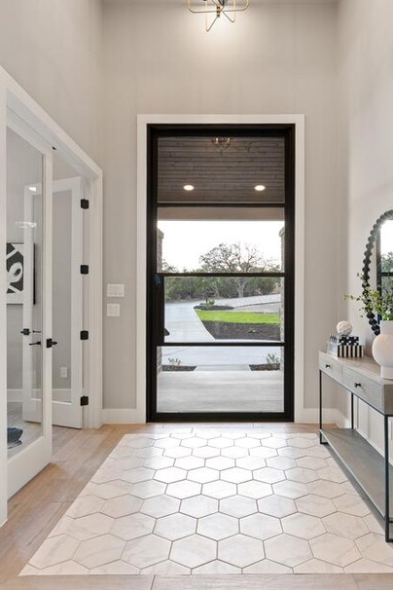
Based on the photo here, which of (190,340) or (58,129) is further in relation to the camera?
(190,340)

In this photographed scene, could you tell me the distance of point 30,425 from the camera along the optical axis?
3.23 meters

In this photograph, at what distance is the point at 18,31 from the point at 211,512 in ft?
8.89

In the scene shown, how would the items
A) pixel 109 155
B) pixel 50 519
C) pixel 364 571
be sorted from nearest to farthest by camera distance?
1. pixel 364 571
2. pixel 50 519
3. pixel 109 155

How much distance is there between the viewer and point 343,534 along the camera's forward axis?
2.35 metres

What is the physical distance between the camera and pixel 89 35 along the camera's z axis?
4.13 meters

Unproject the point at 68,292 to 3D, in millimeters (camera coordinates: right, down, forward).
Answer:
(-1038, -22, 4257)

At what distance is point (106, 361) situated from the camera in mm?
4528

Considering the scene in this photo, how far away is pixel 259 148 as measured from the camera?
15.1 feet

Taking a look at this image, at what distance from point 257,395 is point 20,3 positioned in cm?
342

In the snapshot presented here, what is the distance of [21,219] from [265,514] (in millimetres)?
2152

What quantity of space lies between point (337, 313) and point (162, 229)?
1721 mm

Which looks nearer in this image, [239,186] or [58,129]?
[58,129]

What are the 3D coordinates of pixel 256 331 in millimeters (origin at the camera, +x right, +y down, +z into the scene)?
(545, 328, 4595)

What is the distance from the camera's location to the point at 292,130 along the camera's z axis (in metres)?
4.47

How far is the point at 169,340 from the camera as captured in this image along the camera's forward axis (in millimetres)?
4639

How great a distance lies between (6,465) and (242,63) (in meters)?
3.64

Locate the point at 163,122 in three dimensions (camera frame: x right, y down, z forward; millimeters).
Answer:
(-278, -1506, 4470)

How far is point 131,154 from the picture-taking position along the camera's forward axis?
14.8 feet

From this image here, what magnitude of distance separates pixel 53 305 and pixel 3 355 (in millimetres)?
1520

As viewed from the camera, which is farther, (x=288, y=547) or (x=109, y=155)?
(x=109, y=155)

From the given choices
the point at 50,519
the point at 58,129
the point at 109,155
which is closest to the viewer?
the point at 50,519

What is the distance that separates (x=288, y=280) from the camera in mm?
4509
